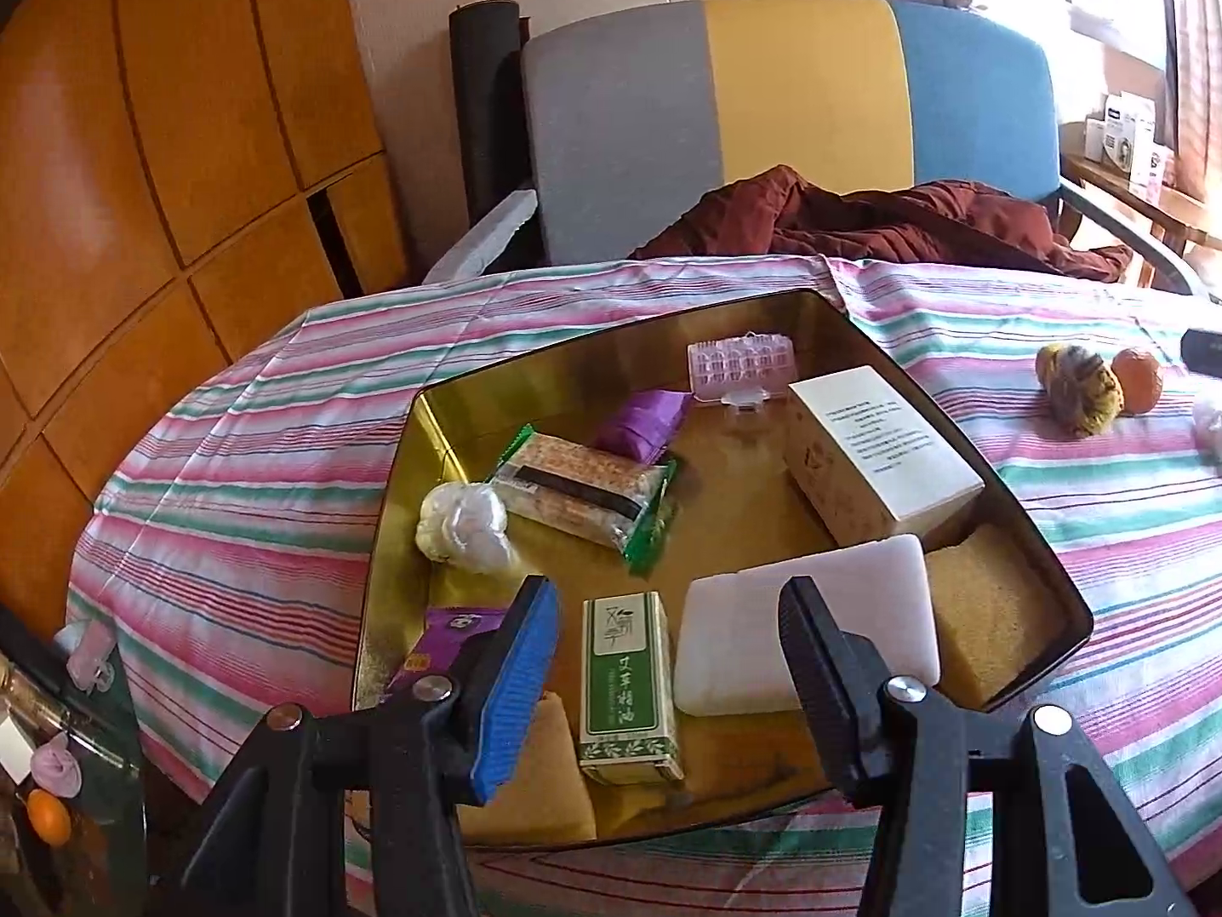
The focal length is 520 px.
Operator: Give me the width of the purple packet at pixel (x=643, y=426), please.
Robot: Roughly 3.3 cm.
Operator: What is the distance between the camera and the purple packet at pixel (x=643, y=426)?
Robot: That's 27.6 cm.
